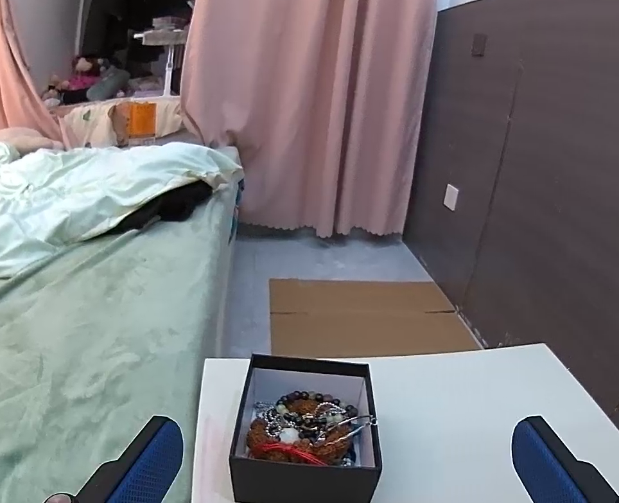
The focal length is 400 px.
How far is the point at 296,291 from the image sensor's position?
4.553 ft

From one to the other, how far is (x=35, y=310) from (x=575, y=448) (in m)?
0.662

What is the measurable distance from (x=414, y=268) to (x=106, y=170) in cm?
125.0

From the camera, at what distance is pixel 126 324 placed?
441 millimetres

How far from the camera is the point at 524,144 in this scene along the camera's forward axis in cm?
97.8

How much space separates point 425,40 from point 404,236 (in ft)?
3.075

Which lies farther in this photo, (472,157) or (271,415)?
(472,157)

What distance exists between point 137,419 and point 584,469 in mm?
345

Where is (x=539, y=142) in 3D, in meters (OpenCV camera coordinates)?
(0.610, -0.315, 0.919)

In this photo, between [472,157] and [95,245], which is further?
[472,157]

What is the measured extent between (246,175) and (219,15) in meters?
0.698

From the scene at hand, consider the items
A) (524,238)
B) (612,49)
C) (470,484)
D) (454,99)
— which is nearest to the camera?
(470,484)

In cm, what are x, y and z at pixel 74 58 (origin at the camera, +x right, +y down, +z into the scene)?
(-148.2, -124.9, 195.0)

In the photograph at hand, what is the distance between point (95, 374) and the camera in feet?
1.157

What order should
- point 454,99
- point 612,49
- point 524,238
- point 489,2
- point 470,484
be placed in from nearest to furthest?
point 470,484
point 612,49
point 524,238
point 489,2
point 454,99

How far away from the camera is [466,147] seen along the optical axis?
1308 millimetres

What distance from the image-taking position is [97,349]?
1.273 ft

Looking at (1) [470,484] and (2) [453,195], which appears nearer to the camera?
(1) [470,484]

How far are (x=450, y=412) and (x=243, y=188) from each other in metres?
1.408

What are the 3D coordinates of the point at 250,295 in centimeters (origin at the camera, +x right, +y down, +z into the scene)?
(-20.5, 14.9, 134.5)

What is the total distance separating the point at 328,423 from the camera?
11.21 inches

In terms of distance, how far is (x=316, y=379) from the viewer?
0.326 meters

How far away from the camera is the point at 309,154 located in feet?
5.398
